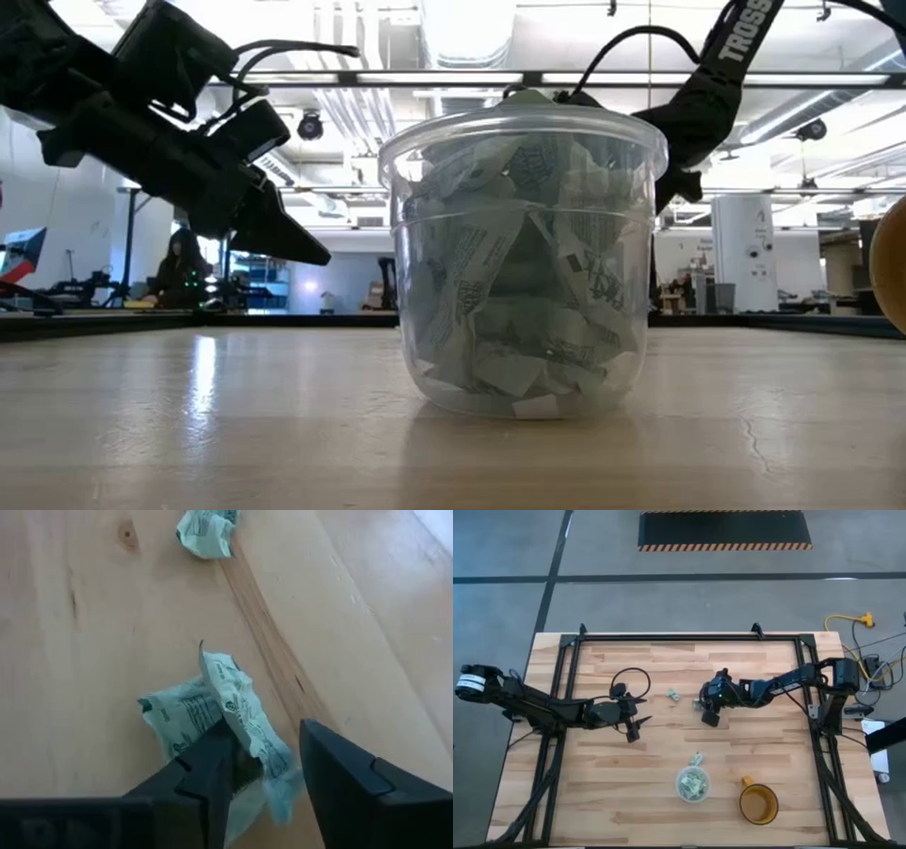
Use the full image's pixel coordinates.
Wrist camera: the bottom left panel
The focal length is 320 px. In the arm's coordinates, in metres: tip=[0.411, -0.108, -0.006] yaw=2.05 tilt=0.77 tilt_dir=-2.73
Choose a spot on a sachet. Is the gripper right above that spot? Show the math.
Sachet: pixel (216, 718)
Going straight down, the gripper lands at: (273, 735)
Error right in the image: about -0.020 m
Error up in the image: about 0.003 m
Image right, in the arm's axes = (cos(yaw), sin(yaw)) = (cos(2.05), sin(2.05)) = (-0.461, 0.887)
Image up, in the arm's axes = (-sin(yaw), cos(yaw)) = (-0.887, -0.461)
Move = error right * image right + error up * image up = -0.020 * (-0.461, 0.887) + 0.003 * (-0.887, -0.461) = (0.007, -0.019) m
Goal = tip + move = (0.411, -0.108) + (0.007, -0.019) = (0.418, -0.127) m
Length of the move = sqrt(0.007^2 + (-0.019)^2) = 0.02025 m
Lined up (within 0.02 m)? 0.02025 >= 0.02, so no
